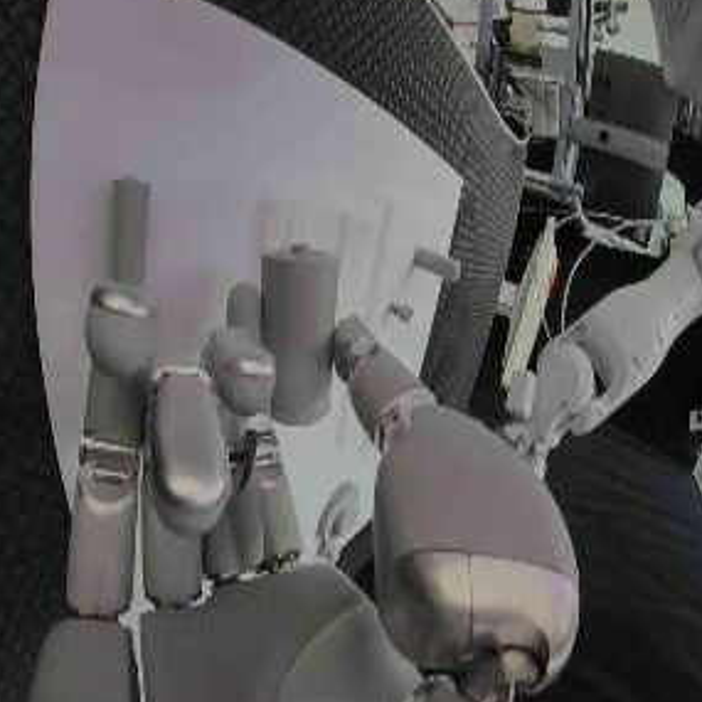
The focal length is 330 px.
Need the farther of point (348, 254) and point (447, 151) from the camera.
point (447, 151)
Give me the depth of point (38, 104). Measure in mm. Digits only.
71
Find the real distance, not the image one, between point (348, 254) and point (540, 424). Measure in mm. Digits only.
334
If you measured from the camera, would point (141, 84) or point (338, 131) be closer?
point (141, 84)
